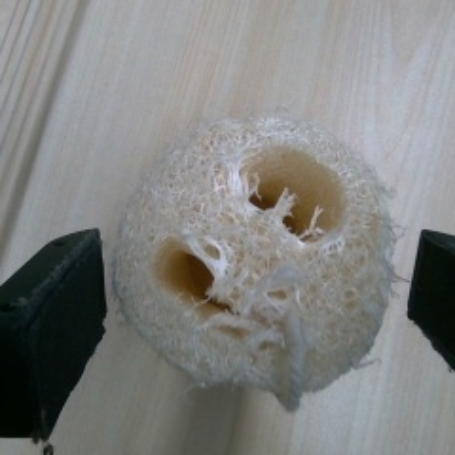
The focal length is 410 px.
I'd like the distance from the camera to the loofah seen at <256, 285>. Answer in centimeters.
8.3
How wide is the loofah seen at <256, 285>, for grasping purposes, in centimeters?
5.8
